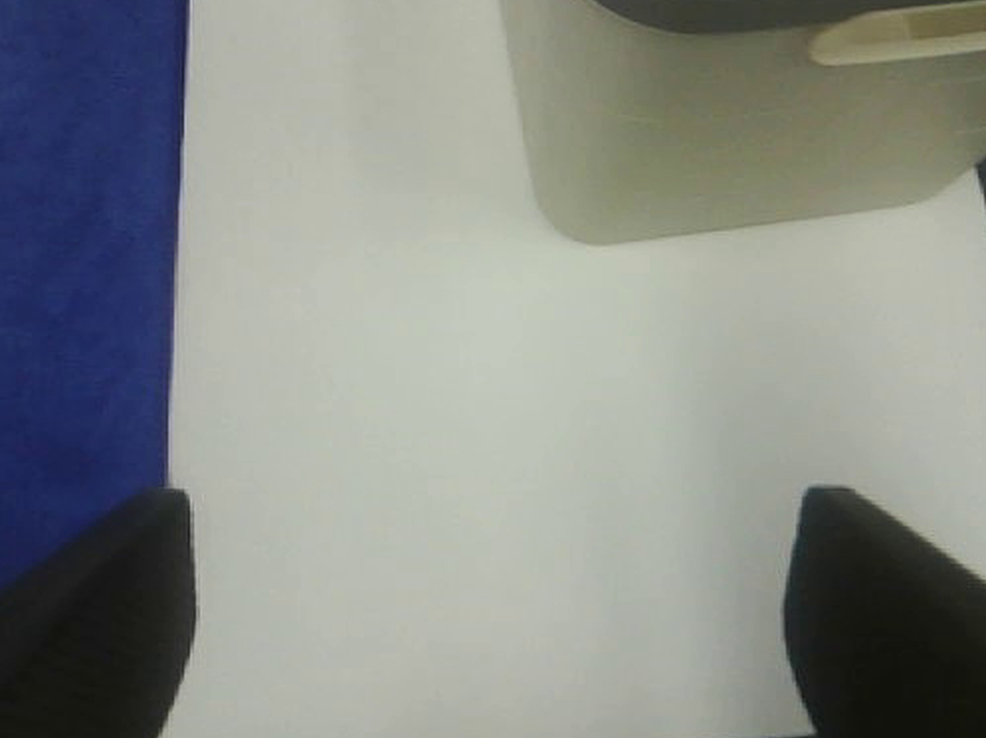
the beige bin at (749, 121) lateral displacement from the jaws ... 101 millimetres right.
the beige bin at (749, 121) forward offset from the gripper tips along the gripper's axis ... 263 millimetres.
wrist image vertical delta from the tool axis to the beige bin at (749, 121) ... 4 millimetres up.
